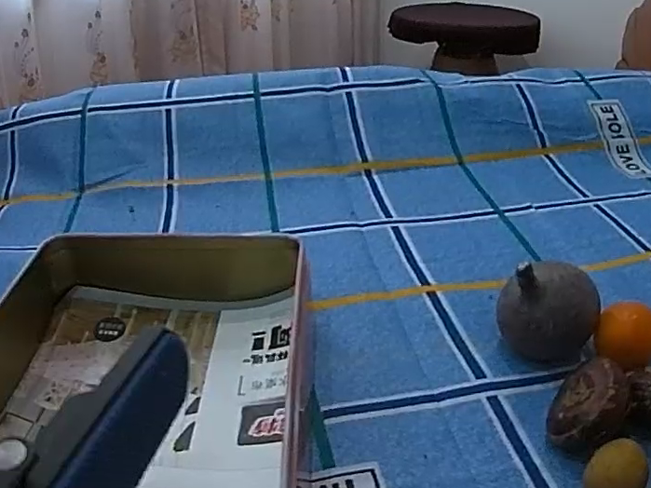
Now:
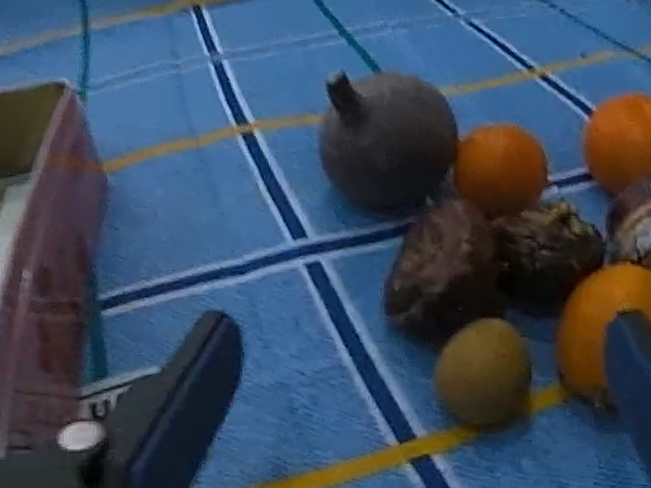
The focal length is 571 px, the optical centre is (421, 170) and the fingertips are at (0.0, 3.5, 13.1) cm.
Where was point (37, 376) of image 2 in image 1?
[302, 463]
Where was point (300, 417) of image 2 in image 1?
out of view
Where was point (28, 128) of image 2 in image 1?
[252, 269]
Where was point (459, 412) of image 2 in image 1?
out of view
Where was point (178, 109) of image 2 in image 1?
[366, 264]
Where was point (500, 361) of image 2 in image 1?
[630, 466]
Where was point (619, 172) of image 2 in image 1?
out of view
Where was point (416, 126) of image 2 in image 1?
[575, 305]
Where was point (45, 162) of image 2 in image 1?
[297, 306]
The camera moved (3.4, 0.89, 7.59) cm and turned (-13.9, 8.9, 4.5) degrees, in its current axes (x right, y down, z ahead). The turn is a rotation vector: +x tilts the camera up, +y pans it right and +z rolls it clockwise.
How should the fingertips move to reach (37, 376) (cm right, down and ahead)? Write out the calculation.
Same point in image 1: (302, 463)
Lens distortion: too large to triangulate
Depth ≈ 11.5 cm
Right of the camera ≈ -9.8 cm
Down from the camera ≈ 5.3 cm
From the fingertips = (right, down, depth) − fingertips = (-9.8, 5.3, 11.5) − (0.0, 3.5, 13.1) = (-9.8, 1.8, -1.6) cm
If I closed now, would that point be between the fingertips? no
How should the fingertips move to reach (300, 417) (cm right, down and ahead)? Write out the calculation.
Same point in image 1: out of view, so can't triangulate
Depth ≈ 14.1 cm
Right of the camera ≈ -3.3 cm
Down from the camera ≈ 6.7 cm
From the fingertips = (right, down, depth) − fingertips = (-3.3, 6.7, 14.1) − (0.0, 3.5, 13.1) = (-3.3, 3.2, 1.0) cm
If I closed now, would that point be between the fingertips? no
